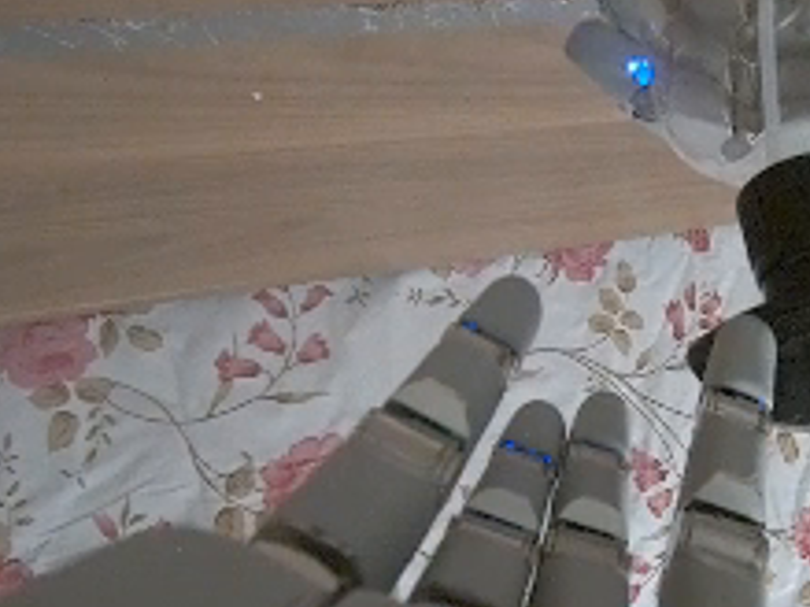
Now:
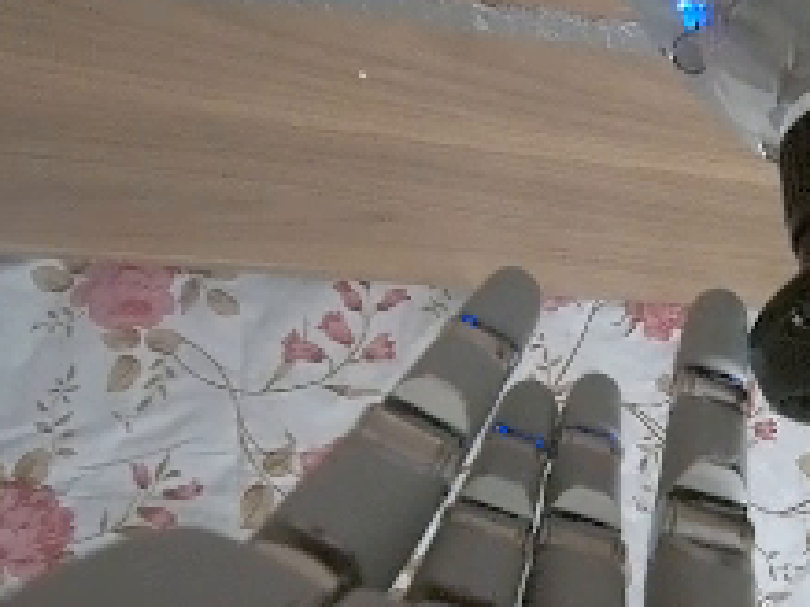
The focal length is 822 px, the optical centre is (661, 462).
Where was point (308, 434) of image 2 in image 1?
[263, 449]
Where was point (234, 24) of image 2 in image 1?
[121, 73]
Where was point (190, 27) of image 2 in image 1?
[76, 85]
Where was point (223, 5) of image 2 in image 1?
[107, 58]
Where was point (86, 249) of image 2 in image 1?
out of view
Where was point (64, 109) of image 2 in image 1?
out of view
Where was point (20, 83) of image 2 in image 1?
out of view
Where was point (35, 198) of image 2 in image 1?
out of view
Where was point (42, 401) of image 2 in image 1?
out of view
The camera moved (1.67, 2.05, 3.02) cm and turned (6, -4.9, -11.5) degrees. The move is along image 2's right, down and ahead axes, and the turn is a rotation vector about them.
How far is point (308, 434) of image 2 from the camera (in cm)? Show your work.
Match in image 1: (263, 449)
Lens distortion: small
With the camera's turn undone = (263, 449) rotated by (-6, 4.9, 11.5) degrees = (348, 464)
Disparity in x = 348 - 308 = 40 px
Pixels from centre = 348 - 661 = -313 px
Depth = (focal length * move right - pixels from centre * move ahead) / disparity = (822 * 1.67 - (-313) * 3.02) / 40 = (1372.74 - (-945.26)) / 40 = 2318 / 40 = 58.0 cm
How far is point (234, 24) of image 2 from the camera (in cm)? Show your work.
Match in image 1: (121, 73)
Lens distortion: small, but non-square pixels can throw off triangulation
Depth by eye ~ 36.3 cm
